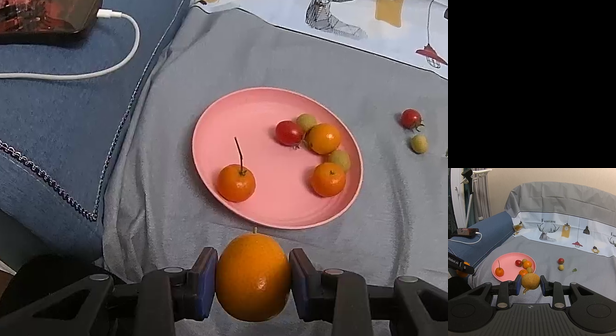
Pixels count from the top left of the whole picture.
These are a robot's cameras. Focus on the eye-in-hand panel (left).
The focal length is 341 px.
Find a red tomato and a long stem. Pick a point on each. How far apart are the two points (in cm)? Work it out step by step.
Red tomato: pixel (290, 132), depth: about 40.0 cm
Long stem: pixel (236, 183), depth: about 33.9 cm
Gap in the image plane: about 8.3 cm
Depth gap = 40.0 - 33.9 = 6.1 cm
Distance = sqrt(gap in the image plane^2 + depth gap^2) = sqrt(8.3^2 + 6.1^2) = 10.3 cm
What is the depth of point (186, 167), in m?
0.365
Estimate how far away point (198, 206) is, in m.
0.347
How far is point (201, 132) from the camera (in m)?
0.379
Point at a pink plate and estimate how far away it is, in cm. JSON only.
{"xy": [219, 128], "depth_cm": 39.9}
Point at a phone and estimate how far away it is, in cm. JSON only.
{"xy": [22, 16], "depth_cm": 23.1}
